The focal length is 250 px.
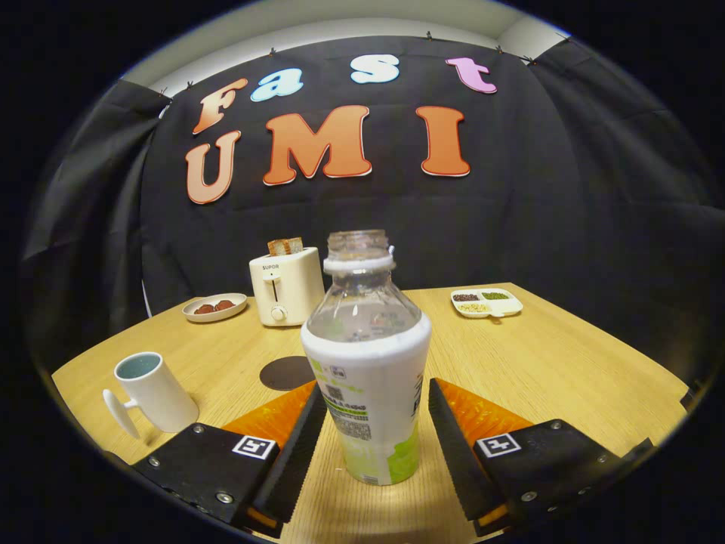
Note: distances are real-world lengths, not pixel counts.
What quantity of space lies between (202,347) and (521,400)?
0.478m

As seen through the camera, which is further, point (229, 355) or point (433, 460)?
point (229, 355)

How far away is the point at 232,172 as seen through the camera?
0.692 m

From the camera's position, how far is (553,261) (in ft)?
2.028

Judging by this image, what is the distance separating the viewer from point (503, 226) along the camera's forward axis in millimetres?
625

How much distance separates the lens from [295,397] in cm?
11.6

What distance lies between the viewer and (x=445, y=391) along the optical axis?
118 mm

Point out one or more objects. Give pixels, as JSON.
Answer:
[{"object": "uncapped clear plastic bottle", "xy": [366, 363]}]

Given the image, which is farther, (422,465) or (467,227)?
(467,227)

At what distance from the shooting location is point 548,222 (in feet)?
1.967

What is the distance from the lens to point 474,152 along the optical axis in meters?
0.596

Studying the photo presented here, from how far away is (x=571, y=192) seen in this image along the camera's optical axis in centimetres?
56.8

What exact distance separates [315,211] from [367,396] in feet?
2.157

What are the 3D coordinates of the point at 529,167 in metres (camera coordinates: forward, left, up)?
(0.580, -0.512, 0.387)

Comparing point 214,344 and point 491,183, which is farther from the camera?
point 491,183

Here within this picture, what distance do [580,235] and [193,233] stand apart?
137.3 cm

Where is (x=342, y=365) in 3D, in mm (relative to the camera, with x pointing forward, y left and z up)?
(89, 8, -41)

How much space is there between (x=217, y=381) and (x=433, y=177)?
0.708 metres
